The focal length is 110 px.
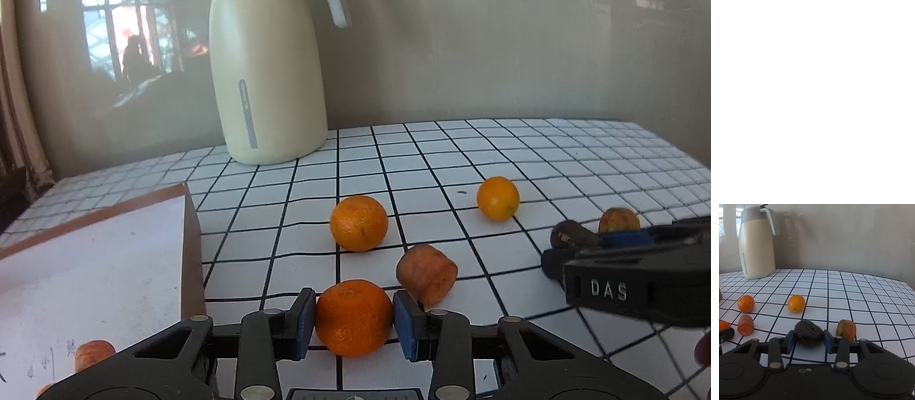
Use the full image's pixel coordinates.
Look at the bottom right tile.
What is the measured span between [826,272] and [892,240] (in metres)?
0.339

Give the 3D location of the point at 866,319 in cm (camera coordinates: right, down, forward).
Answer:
(10.1, 3.4, 20.8)

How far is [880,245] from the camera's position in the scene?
377 mm

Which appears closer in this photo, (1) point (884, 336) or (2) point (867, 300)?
(1) point (884, 336)

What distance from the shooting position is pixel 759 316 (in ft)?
0.669

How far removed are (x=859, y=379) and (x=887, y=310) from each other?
0.242 metres

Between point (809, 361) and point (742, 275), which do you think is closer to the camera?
point (809, 361)

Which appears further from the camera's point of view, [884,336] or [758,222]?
[758,222]

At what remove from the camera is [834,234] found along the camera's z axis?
380mm

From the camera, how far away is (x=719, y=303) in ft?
0.762

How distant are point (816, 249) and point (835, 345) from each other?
414 mm

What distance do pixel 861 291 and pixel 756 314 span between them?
275 mm

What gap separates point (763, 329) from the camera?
0.176 meters

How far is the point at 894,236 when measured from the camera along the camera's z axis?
0.340 meters

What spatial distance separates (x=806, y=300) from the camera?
0.835ft

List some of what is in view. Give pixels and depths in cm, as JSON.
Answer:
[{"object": "dark shrivelled fruit", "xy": [808, 334], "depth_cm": 12.6}, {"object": "carrot chunk", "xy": [745, 326], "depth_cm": 15.3}]

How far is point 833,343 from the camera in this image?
3.81 inches

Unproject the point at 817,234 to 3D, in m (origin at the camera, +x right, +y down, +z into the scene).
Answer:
(0.005, -0.266, 0.388)
